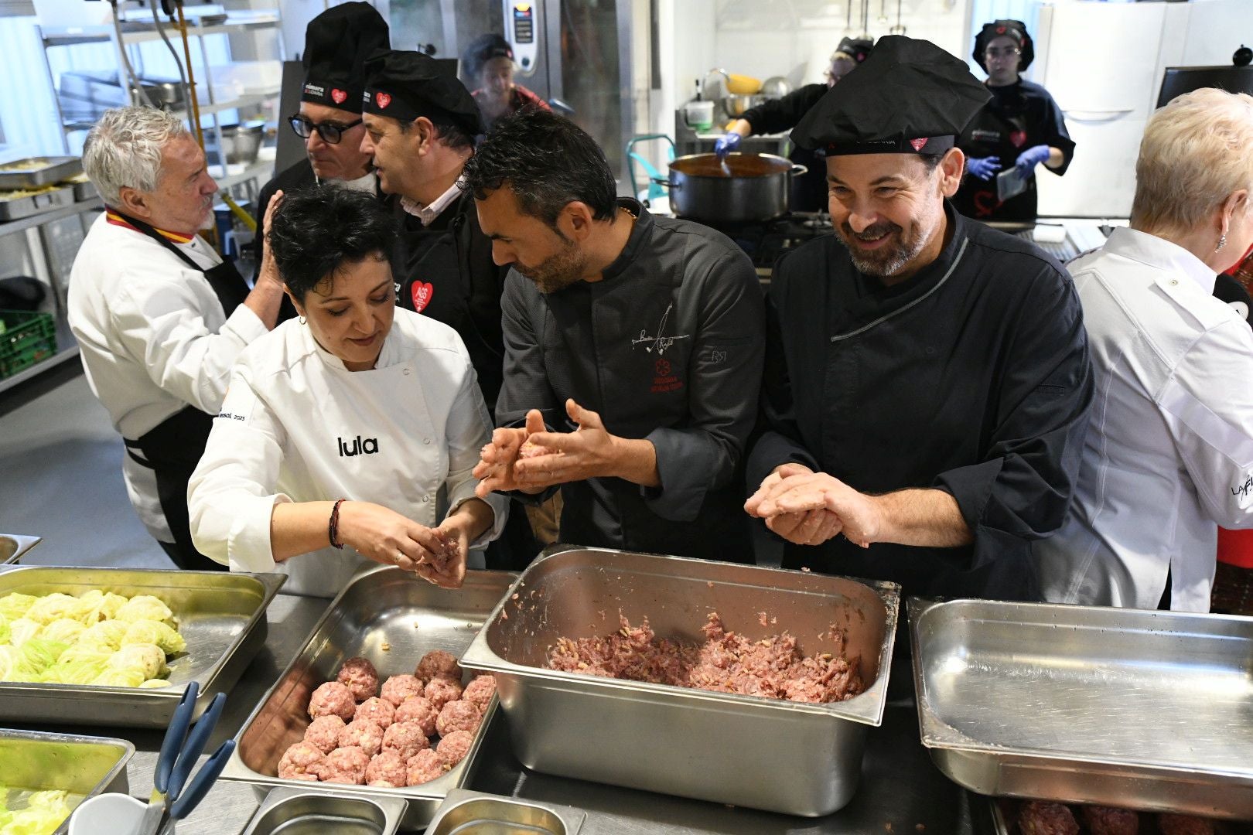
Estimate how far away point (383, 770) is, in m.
1.480
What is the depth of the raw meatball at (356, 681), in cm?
170.5
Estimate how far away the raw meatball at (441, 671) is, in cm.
173.8
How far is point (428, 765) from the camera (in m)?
1.495
